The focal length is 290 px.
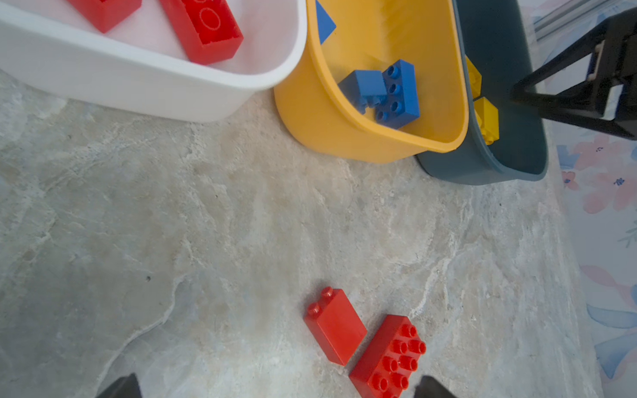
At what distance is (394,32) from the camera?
0.324 m

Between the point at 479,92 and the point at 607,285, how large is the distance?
18.92 inches

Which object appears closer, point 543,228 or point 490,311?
point 490,311

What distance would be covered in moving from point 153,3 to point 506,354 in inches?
18.46

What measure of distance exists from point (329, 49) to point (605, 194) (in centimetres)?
64.6

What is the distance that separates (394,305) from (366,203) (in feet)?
0.287

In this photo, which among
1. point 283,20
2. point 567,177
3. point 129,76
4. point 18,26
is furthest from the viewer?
point 567,177

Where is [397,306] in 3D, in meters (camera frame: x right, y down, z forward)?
(0.068, 0.090, 0.263)

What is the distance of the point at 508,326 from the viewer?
380 millimetres

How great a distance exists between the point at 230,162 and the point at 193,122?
0.032 metres

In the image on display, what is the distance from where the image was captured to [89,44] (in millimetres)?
94

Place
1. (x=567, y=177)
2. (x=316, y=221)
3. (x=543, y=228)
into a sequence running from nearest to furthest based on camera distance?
(x=316, y=221) < (x=543, y=228) < (x=567, y=177)

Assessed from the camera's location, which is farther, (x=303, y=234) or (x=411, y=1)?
(x=411, y=1)

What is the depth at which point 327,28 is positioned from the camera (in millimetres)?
252

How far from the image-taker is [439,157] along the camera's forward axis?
0.305 m

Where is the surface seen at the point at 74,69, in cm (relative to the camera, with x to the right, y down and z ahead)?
(-9.9, -4.9, 10.9)

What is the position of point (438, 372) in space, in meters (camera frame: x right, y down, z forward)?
(0.111, 0.154, 0.280)

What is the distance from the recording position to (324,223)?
0.759 ft

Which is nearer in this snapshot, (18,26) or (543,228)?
(18,26)

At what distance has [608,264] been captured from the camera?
612 millimetres

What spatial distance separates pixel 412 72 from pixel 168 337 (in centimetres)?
28.0

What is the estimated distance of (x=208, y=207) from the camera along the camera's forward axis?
0.174 metres

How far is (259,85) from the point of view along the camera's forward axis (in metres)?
0.137
